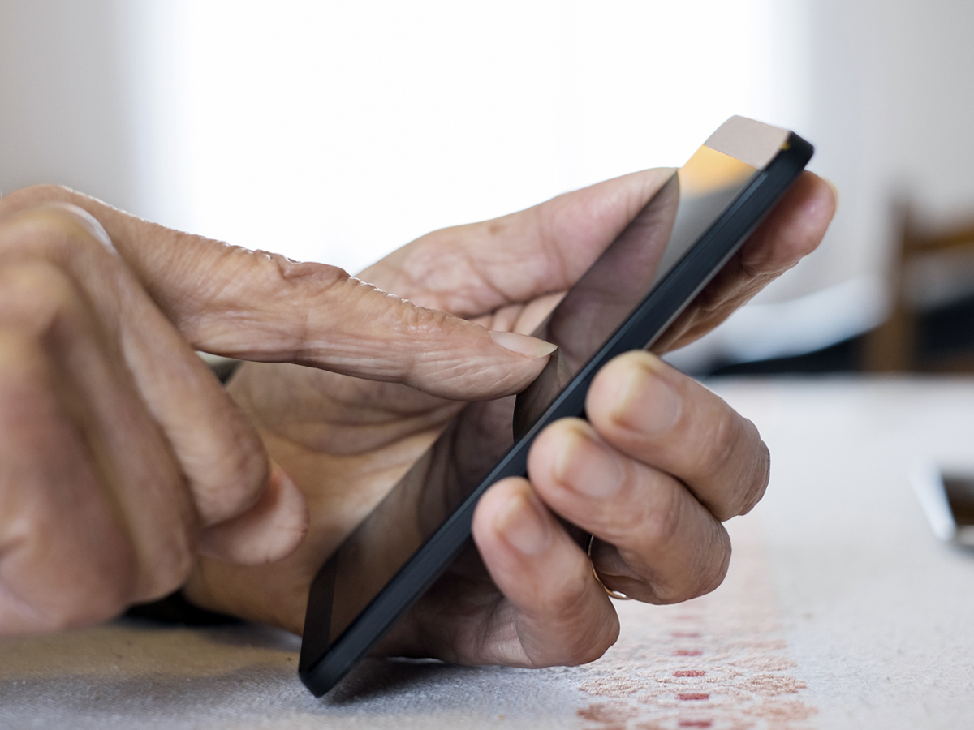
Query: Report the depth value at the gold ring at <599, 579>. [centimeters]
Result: 21.7 cm
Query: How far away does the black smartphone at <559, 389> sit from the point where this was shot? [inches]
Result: 7.8 in
